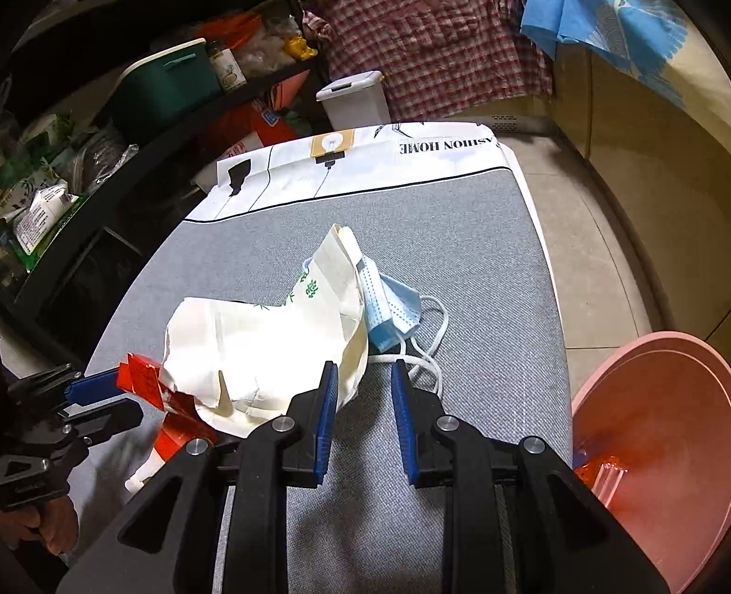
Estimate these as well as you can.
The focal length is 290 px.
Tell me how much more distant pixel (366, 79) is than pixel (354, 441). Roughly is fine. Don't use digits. Fifty-six centimetres
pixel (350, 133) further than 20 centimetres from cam Yes
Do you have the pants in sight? No
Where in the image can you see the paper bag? (269, 340)
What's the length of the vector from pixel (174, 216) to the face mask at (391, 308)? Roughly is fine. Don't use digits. Sixty-three centimetres
